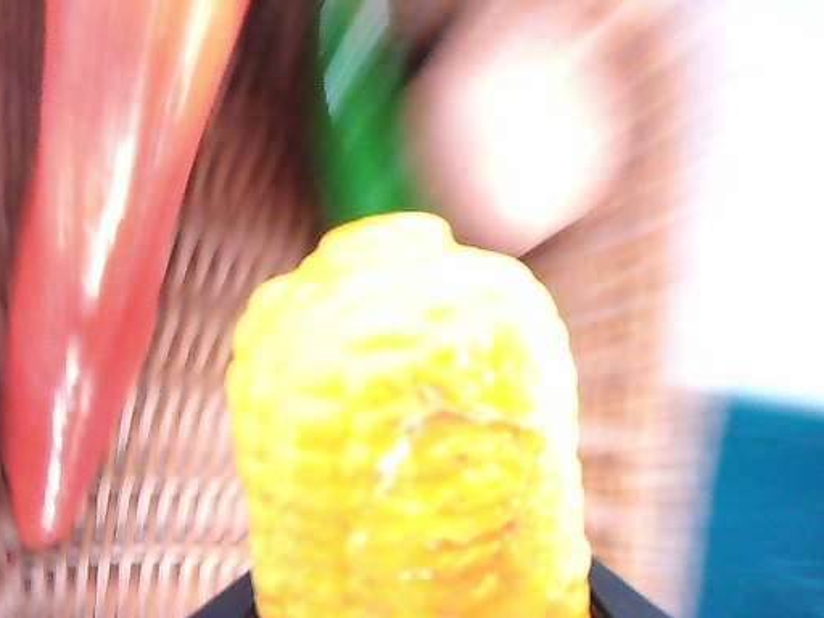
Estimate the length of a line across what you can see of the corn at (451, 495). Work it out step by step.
Actual span ≈ 4.1 cm
Edges: (248, 511), (582, 485)
Apparent span = sqrt((582 - 248)^2 + (511 - 485)^2) = 335 px
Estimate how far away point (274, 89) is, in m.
0.20
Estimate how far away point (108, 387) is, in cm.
17.4
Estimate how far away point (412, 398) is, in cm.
7.7
